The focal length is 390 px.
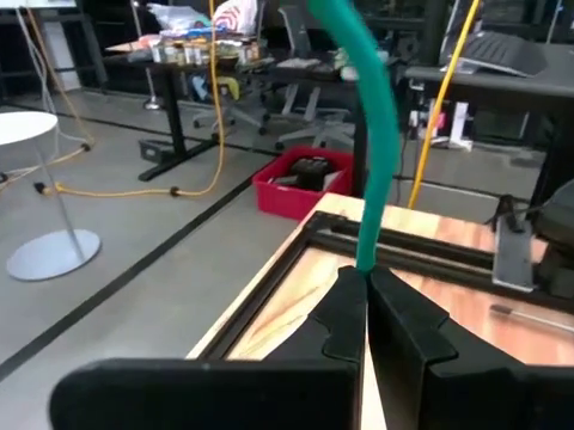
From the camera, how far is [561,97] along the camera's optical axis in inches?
28.06

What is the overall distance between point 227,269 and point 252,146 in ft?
5.083

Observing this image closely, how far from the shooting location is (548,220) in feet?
1.453

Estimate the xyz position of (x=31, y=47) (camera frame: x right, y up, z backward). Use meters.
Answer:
(-2.328, 1.538, -3.730)

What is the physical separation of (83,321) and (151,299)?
261 mm

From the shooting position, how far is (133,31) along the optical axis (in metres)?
4.053

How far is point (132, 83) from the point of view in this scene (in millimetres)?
4459

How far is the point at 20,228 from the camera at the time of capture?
219.5cm

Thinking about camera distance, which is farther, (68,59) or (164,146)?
(68,59)

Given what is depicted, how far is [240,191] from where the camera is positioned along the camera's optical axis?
2.505m

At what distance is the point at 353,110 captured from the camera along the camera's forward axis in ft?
9.076

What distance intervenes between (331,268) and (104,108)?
4.190 metres

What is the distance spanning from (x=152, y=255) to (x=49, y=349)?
1.968 feet

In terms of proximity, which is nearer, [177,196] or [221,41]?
[221,41]

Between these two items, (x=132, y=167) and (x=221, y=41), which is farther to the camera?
(x=132, y=167)

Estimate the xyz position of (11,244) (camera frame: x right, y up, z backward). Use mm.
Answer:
(-1400, -150, -2076)

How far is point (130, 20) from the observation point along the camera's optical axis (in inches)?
157.34

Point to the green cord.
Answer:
[374, 133]
